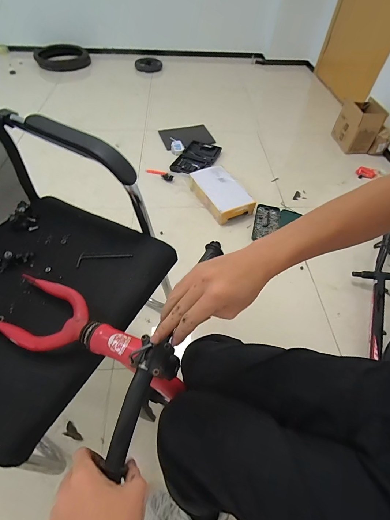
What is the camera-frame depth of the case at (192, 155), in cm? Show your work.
Opposite edges: (170, 170), (221, 148)
True span across the view ≈ 34.2 cm
Span in the image = √((221 - 170)² + (170 - 148)²) = 56 px
Focal length ≈ 270 px
Depth = focal length · true span / span in the image = 270 · 34.2 / 56 = 164.9 cm
